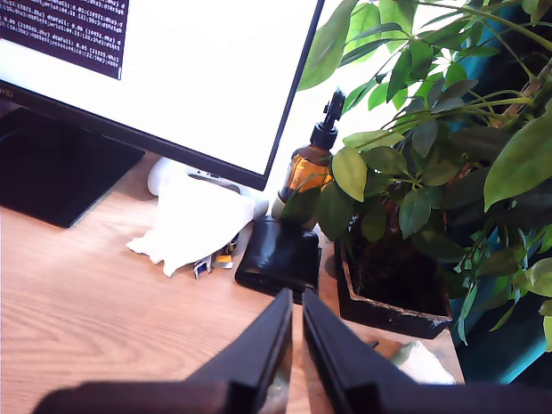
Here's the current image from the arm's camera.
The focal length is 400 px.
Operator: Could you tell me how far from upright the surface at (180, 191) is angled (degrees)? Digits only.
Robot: 51
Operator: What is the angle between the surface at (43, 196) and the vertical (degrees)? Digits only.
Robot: 89
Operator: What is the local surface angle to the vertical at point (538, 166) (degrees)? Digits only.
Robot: 14
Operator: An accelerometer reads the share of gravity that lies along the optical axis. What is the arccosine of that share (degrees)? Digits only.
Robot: 55
